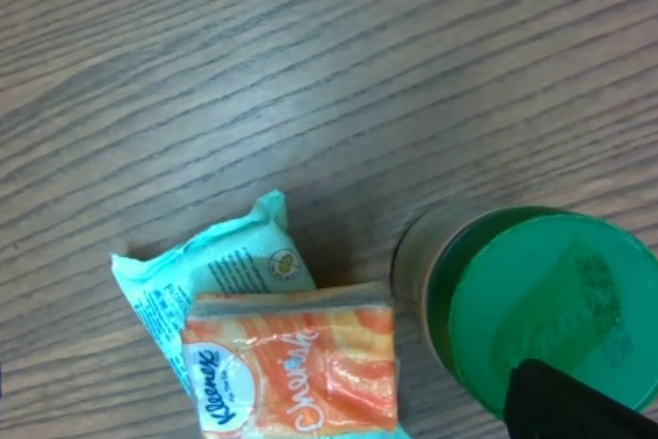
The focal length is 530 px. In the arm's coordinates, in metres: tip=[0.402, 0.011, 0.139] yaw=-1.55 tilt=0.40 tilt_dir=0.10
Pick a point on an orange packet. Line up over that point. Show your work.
Orange packet: pixel (287, 353)
Where the gripper would land: (266, 271)
Offset right in the image ≈ 0.007 m
Offset up in the image ≈ -0.025 m
Image right, in the arm's axes = (cos(yaw), sin(yaw)) = (cos(-1.55), sin(-1.55)) = (0.021, -1.000)
Image up, in the arm's axes = (-sin(yaw), cos(yaw)) = (1.000, 0.021)
Move = offset right · image right + offset up · image up = 0.007 · (0.021, -1.000) + (-0.025) · (1.000, 0.021) = (-0.025, -0.008) m
New position = tip + move = (0.402, 0.011) + (-0.025, -0.008) = (0.377, 0.003) m
Distance to move = √((-0.025)² + (-0.008)²) = 0.026 m
Already lined up (within 0.02 m)? 0.026 ≥ 0.02, so no
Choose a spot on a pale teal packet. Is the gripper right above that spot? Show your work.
Pale teal packet: pixel (239, 257)
Where the gripper would land: (266, 271)
Offset right in the image ≈ -0.011 m
Offset up in the image ≈ 0.005 m
Image right, in the arm's axes = (cos(yaw), sin(yaw)) = (cos(-1.55), sin(-1.55)) = (0.021, -1.000)
Image up, in the arm's axes = (-sin(yaw), cos(yaw)) = (1.000, 0.021)
Move = offset right · image right + offset up · image up = -0.011 · (0.021, -1.000) + 0.005 · (1.000, 0.021) = (0.005, 0.011) m
New position = tip + move = (0.402, 0.011) + (0.005, 0.011) = (0.407, 0.022) m
Distance to move = √(0.005² + 0.011²) = 0.012 m
Lined up (within 0.02 m)? 0.012 < 0.02, so yes
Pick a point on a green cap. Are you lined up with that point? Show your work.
Green cap: pixel (563, 297)
Where the gripper would land: (266, 271)
Offset right in the image ≈ 0.087 m
Offset up in the image ≈ 0.002 m
Image right, in the arm's axes = (cos(yaw), sin(yaw)) = (cos(-1.55), sin(-1.55)) = (0.021, -1.000)
Image up, in the arm's axes = (-sin(yaw), cos(yaw)) = (1.000, 0.021)
Move = offset right · image right + offset up · image up = 0.087 · (0.021, -1.000) + 0.002 · (1.000, 0.021) = (0.004, -0.087) m
New position = tip + move = (0.402, 0.011) + (0.004, -0.087) = (0.406, -0.076) m
Distance to move = √(0.004² + (-0.087)²) = 0.087 m
Lined up (within 0.02 m)? 0.087 ≥ 0.02, so no
